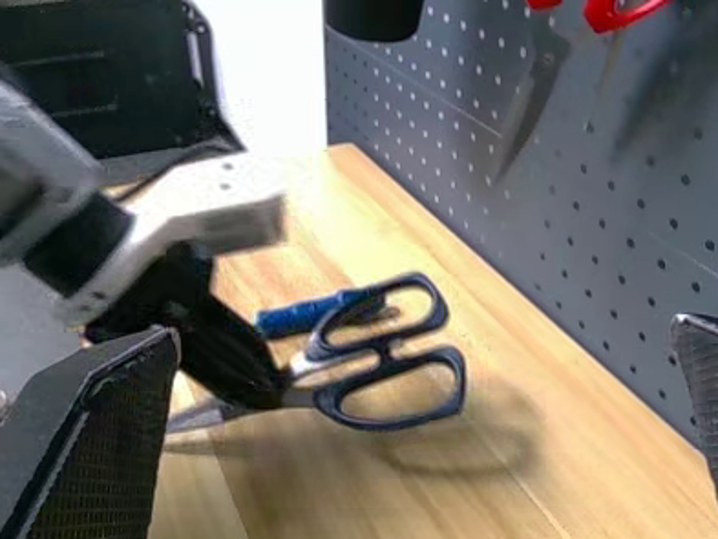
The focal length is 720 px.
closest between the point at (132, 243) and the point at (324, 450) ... The point at (132, 243)
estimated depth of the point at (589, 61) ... 388 millimeters
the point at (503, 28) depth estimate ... 452 millimeters
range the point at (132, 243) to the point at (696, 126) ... 259 millimeters
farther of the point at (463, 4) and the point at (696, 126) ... The point at (463, 4)
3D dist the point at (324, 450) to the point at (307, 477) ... 21 millimeters
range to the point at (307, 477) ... 374 millimeters
